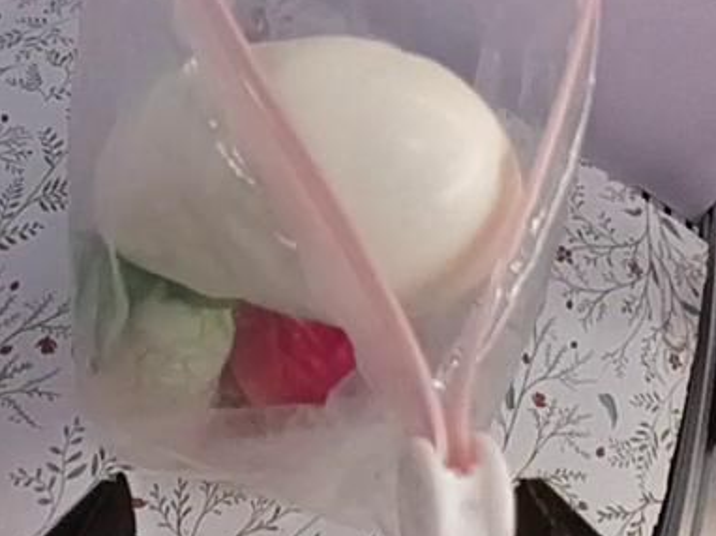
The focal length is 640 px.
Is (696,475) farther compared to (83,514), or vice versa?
(696,475)

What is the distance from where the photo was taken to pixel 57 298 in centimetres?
35.6

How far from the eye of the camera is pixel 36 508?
0.282 metres

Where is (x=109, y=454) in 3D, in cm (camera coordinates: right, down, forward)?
(-12.9, 10.2, 31.3)

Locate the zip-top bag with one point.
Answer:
(345, 124)

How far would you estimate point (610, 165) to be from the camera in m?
0.674

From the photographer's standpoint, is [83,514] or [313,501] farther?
[313,501]

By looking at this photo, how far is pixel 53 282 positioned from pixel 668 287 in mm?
487

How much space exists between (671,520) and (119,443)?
35.6 cm

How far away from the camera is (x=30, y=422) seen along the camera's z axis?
12.10 inches

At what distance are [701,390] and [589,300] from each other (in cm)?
12.1

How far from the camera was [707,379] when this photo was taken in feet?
1.529

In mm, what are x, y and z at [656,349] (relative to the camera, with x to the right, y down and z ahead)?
(238, 70, 473)

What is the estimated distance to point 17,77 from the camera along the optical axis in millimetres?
451

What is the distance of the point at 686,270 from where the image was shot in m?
0.546

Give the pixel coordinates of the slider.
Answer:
[456, 505]

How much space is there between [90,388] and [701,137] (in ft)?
2.023

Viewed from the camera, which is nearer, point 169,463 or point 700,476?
point 169,463

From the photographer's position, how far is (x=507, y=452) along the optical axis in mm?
385
